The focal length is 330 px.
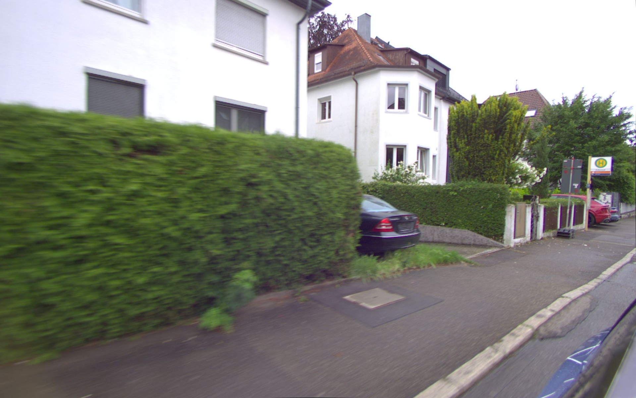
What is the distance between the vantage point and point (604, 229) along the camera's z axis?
1591 centimetres

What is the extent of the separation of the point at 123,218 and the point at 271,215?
1558 mm

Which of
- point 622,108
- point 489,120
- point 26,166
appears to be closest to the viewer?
point 26,166

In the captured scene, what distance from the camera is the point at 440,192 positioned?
1130 cm

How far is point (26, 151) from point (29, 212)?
434 mm

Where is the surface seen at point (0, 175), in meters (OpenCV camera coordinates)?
(-2.21, -0.14, 2.32)

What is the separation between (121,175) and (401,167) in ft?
47.3

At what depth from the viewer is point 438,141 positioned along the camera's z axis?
71.2 ft

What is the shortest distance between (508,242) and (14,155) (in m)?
11.2

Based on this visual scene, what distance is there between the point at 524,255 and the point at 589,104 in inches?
976

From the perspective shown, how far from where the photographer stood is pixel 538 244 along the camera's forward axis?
10260mm

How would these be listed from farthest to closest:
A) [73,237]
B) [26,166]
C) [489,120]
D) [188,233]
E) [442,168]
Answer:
[442,168]
[489,120]
[188,233]
[73,237]
[26,166]

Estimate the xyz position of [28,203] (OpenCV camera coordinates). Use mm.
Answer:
(-2111, 59, 2433)

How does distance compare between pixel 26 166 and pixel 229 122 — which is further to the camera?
pixel 229 122

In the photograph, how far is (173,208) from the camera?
307 cm

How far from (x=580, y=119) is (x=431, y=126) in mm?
15163

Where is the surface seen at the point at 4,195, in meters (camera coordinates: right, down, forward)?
(-2.20, 0.01, 2.34)

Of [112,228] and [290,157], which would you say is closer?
[112,228]

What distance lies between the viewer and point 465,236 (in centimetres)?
1061

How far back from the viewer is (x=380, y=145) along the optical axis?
1686 centimetres

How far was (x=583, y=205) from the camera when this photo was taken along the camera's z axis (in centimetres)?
1555

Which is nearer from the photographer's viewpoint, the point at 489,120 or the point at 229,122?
the point at 229,122

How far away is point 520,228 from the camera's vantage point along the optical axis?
10.2 meters
